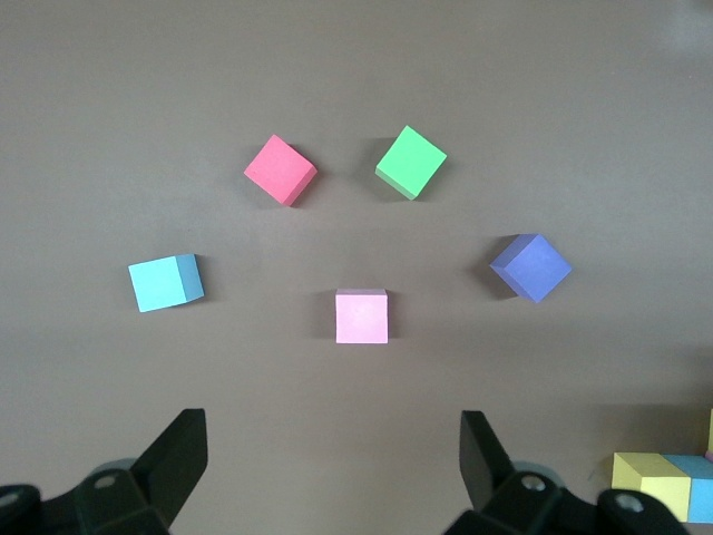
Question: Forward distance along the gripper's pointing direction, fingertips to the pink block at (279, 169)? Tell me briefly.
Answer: 361 mm more.

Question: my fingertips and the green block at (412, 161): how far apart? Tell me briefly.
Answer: 399 mm from the fingertips.

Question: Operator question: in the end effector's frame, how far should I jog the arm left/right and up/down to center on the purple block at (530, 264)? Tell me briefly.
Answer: The gripper should go 215 mm right and 40 mm up.

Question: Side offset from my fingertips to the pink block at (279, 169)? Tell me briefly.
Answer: Estimate: 86 mm left.

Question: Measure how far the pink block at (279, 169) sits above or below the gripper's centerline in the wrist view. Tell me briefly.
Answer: Target offset 152 mm up.

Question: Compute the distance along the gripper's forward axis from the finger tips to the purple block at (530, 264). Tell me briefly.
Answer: Close to 360 mm.

